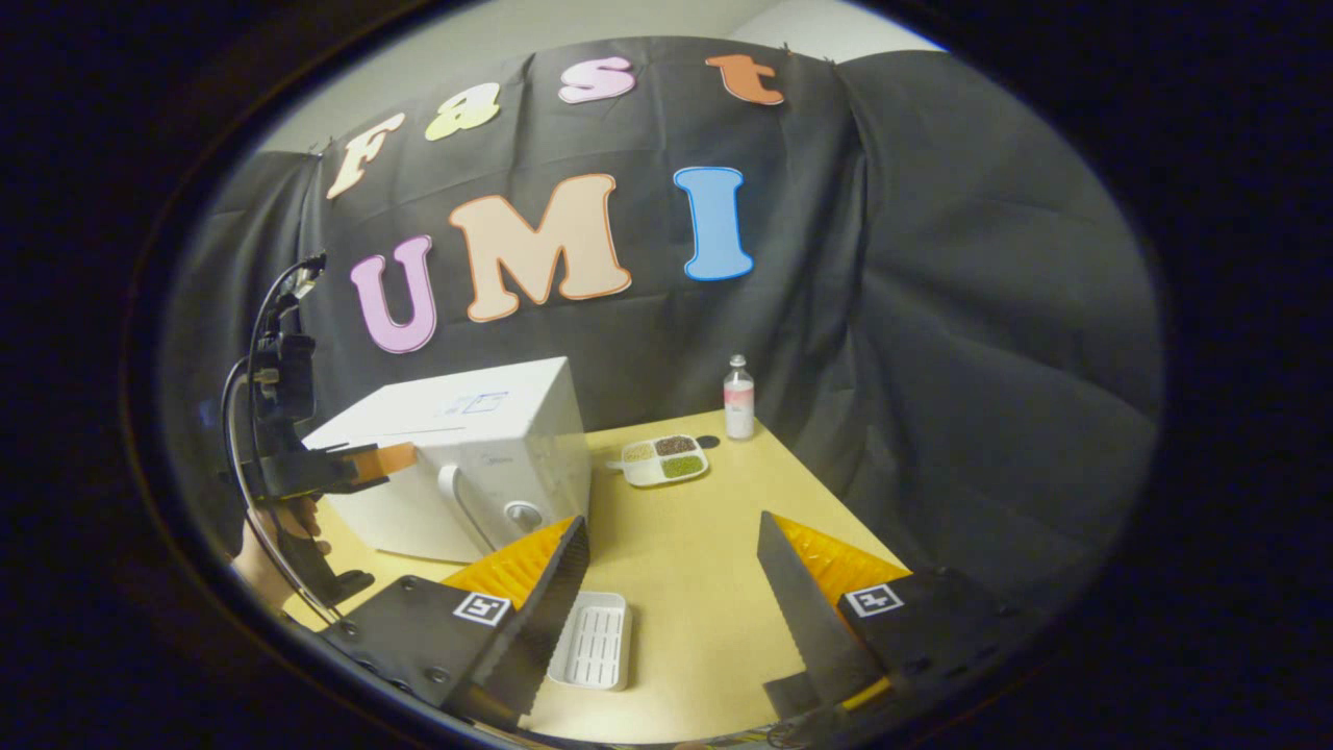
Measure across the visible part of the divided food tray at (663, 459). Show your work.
Actual size: about 16.4 cm
Edges: (617, 469), (705, 453)
Size in the image = sqrt((705 - 617)^2 + (469 - 453)^2) = 89 px
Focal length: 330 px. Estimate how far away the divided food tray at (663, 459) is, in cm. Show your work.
Distance from the camera = focal length * actual size / size in the image = 330 * 16.4 / 89 = 60.8 cm
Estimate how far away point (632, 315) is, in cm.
68.4
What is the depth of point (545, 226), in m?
0.571
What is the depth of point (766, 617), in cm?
26.5
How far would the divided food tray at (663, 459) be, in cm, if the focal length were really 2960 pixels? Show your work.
Distance from the camera = focal length * actual size / size in the image = 2960 * 16.4 / 89 = 545.4 cm
